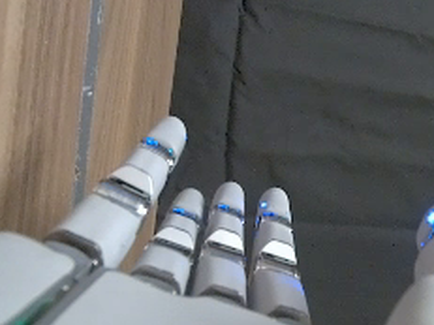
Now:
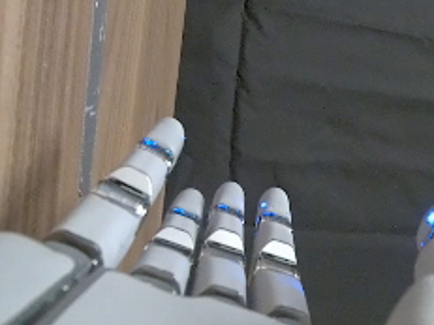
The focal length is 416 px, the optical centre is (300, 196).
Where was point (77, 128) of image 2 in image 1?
[75, 106]
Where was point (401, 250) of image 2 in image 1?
[398, 248]
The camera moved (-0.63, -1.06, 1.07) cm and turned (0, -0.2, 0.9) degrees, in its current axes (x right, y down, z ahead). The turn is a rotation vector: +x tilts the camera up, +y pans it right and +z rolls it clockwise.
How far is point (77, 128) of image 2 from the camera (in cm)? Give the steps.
Same point in image 1: (75, 106)
Lens distortion: small, but non-square pixels can throw off triangulation
Depth: about 21.6 cm
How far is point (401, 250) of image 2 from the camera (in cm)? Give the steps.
Same point in image 1: (398, 248)
Lens distortion: small
With the camera's turn undone = (398, 248) rotated by (0, 0.2, -0.9) degrees = (400, 246)
Shift in y = 246 - 250 = -4 px, too small to triangulate
Depth: about 69.3 cm
